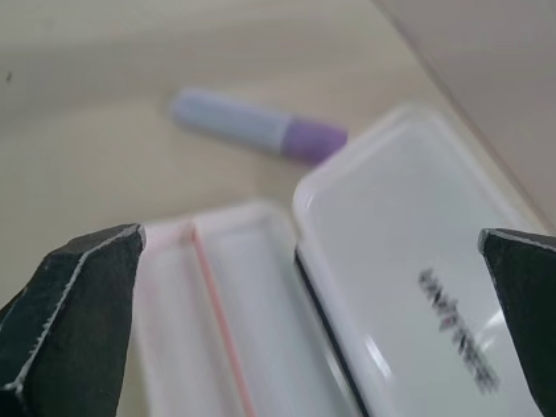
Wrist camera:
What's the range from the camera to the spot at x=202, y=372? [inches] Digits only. 9.2
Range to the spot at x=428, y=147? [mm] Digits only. 240
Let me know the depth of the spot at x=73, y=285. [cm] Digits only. 6.9
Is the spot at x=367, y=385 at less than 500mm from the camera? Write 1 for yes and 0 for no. 1
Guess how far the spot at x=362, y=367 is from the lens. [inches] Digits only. 9.0
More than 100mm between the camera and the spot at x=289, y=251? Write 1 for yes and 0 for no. 1
